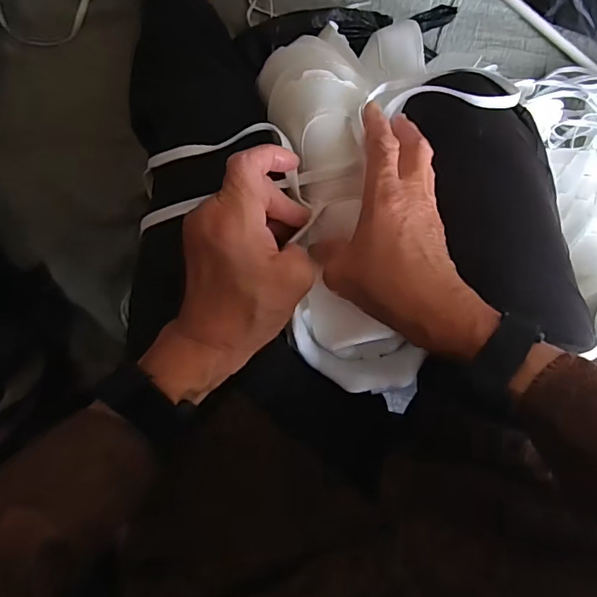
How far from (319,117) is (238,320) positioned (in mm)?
155

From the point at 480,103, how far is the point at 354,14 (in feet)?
0.965

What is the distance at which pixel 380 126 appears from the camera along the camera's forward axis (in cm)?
34.2

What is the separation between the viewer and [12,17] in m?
0.789

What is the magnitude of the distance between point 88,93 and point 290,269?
2.141 ft

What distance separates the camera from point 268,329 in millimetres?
322

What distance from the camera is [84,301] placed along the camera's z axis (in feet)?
2.740

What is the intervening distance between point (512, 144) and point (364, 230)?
0.168 meters

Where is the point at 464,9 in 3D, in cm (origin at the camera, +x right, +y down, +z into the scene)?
(25.8, -45.3, 71.0)

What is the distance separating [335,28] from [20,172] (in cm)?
49.7

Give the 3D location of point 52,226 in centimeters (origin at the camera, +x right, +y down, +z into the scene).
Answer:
(-33.9, -11.4, 80.0)

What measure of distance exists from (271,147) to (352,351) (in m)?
0.177

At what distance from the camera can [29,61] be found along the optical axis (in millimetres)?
769

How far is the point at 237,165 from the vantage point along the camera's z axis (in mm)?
307

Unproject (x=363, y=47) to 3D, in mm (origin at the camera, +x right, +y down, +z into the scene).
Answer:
(76, -293, 555)

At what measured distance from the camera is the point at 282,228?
1.214 feet

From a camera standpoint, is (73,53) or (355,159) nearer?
(355,159)

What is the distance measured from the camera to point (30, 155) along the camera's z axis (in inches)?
30.67

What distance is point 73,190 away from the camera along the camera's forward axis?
81.4 cm
